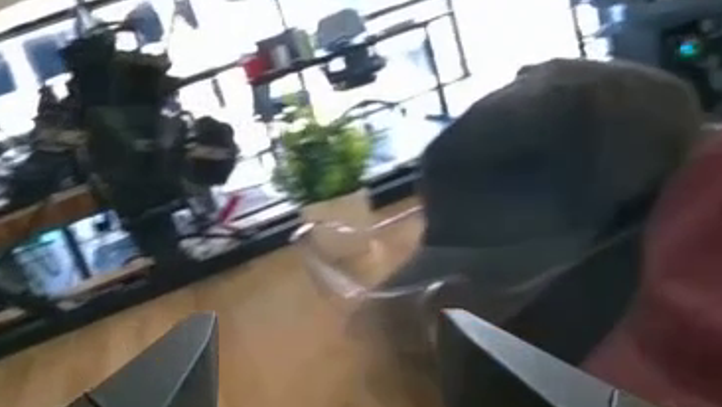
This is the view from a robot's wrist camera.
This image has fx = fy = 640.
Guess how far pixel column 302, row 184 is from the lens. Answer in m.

about 0.658 m

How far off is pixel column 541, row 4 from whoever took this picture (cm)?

about 402.1 cm

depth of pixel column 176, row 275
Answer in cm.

about 73.8 cm

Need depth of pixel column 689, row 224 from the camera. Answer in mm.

about 299 mm

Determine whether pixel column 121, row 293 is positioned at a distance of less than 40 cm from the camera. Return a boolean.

false

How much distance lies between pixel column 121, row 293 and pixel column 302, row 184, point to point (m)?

about 0.258 m

